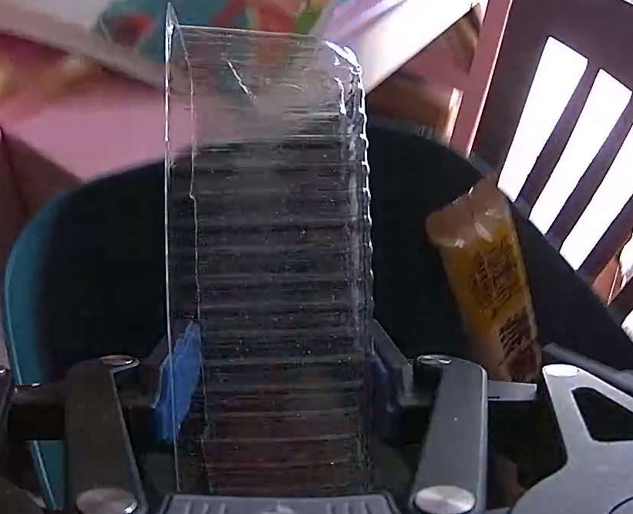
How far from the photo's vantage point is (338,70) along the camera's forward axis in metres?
0.13

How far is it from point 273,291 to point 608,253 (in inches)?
18.31

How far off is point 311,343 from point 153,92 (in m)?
0.20

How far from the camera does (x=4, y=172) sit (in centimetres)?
26.2

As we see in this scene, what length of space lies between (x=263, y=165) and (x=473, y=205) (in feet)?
0.20

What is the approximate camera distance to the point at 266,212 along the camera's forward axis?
126mm

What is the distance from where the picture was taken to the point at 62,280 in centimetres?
23.2

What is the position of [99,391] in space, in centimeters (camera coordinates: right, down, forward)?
(-3.4, 2.2, 8.6)

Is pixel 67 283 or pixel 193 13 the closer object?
pixel 67 283

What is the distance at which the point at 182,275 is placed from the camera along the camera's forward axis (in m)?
0.12

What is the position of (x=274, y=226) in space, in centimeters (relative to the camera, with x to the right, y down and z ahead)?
(-0.9, -0.7, 12.7)

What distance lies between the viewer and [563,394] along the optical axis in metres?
0.09

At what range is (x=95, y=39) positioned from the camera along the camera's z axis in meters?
0.28

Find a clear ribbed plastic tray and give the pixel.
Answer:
(275, 221)

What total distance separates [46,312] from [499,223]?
181mm

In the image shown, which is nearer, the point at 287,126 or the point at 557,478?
the point at 557,478

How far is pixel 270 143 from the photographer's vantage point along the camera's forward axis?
12.8 cm

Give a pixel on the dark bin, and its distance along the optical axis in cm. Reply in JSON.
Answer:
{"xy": [98, 252], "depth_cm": 24.6}

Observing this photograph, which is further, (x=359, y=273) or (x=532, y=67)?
(x=532, y=67)
